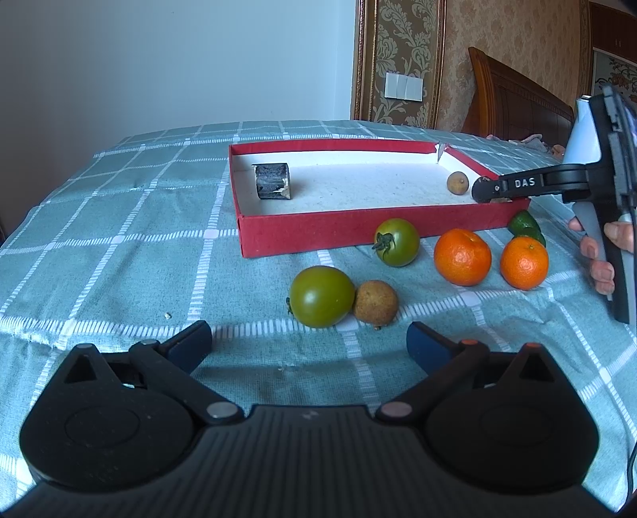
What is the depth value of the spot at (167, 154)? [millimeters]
432
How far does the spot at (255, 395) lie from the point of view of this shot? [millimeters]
126
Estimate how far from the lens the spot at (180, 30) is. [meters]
0.593
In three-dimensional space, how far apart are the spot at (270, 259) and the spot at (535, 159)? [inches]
32.5
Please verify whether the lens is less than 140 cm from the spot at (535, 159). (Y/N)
Y
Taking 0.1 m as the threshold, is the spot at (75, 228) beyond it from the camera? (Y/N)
Y
